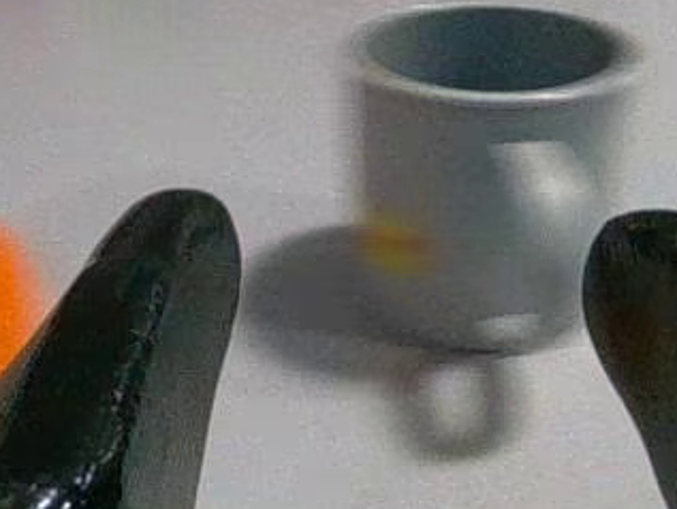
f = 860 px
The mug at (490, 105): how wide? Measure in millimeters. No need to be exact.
That'd be about 70 mm.

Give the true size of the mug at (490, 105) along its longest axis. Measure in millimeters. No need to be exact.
That's around 109 mm.

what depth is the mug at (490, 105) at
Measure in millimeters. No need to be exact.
Somewhere near 211 mm.

